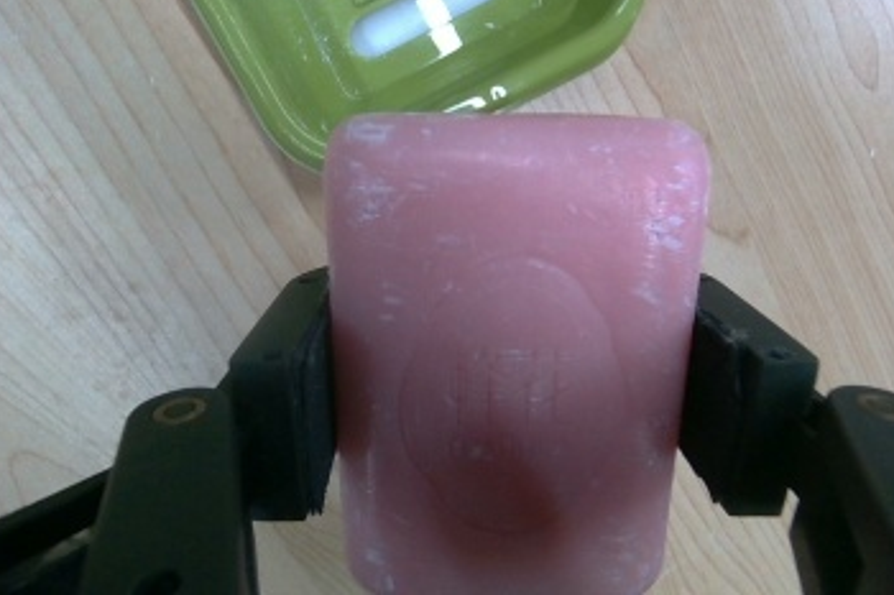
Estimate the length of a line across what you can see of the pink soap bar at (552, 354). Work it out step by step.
True size ≈ 4.9 cm
Endpoints: (335, 354), (685, 354)
Apparent size = 685 - 335 = 350 px
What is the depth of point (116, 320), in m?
0.155
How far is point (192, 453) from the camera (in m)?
0.062
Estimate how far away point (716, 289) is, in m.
0.092
